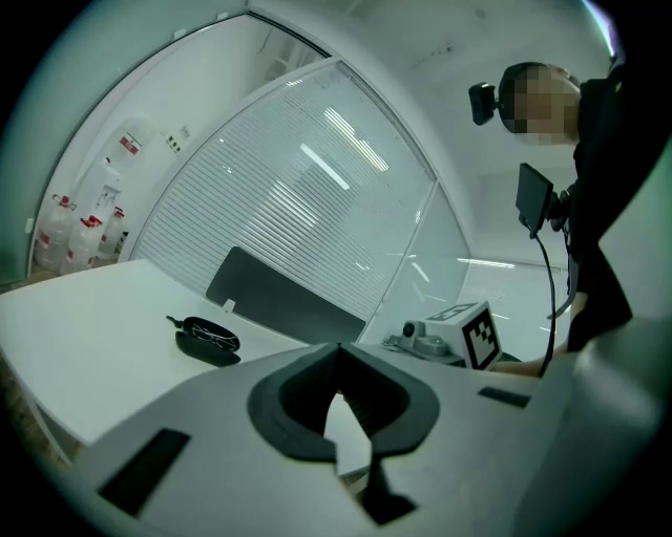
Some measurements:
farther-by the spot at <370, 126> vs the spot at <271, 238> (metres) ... 0.172
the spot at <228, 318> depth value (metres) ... 0.504
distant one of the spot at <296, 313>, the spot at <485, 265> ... spot at <485, 265>
